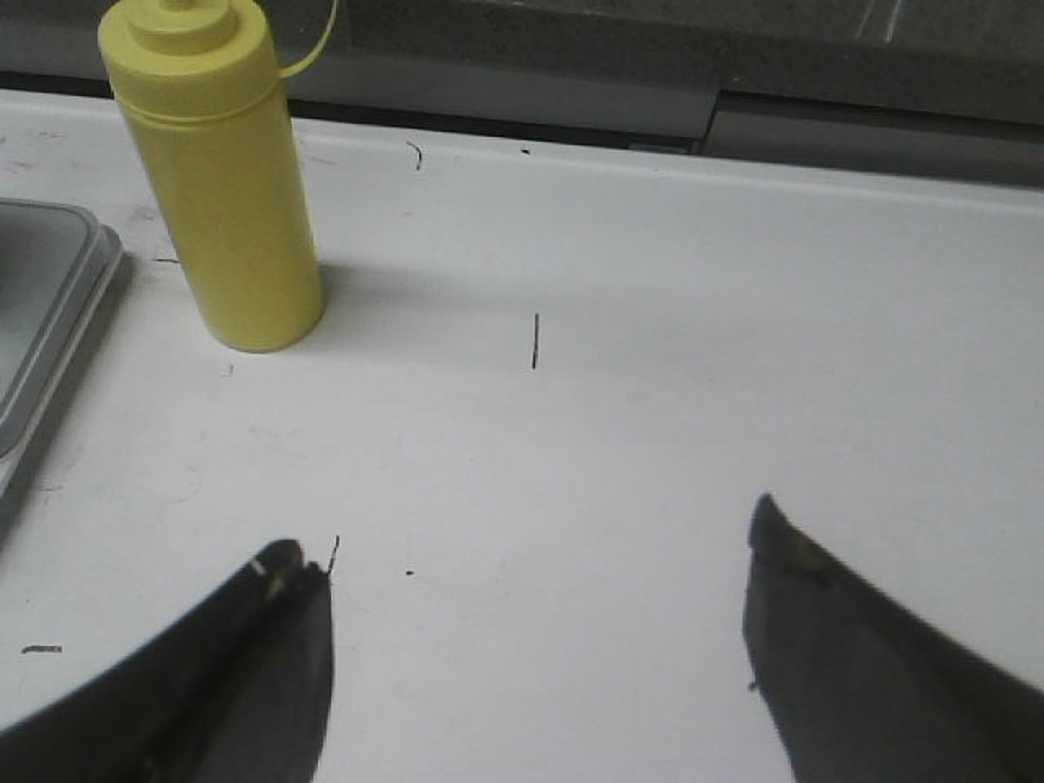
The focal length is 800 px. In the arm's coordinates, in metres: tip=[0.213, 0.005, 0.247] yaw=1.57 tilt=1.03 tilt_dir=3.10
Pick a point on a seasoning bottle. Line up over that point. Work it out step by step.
Seasoning bottle: at (217, 181)
Where the gripper would land: below the picture
Error right in the picture ≈ -0.116 m
Error up in the picture ≈ 0.210 m
Picture right, in the arm's axes = (cos(yaw), sin(yaw)) = (cos(1.57), sin(1.57)) = (0.001, 1.000)
Picture up, in the arm's axes = (-sin(yaw), cos(yaw)) = (-1.000, 0.001)
Move = error right × picture right + error up × picture up = -0.116 × (0.001, 1.000) + 0.210 × (-1.000, 0.001) = (-0.210, -0.116) m
Target = tip + move = (0.213, 0.005) + (-0.210, -0.116) = (0.003, -0.111) m
Length of the move = √((-0.210)² + (-0.116)²) = 0.240 m
Already lined up (within 0.02 m)? 0.240 ≥ 0.02, so no
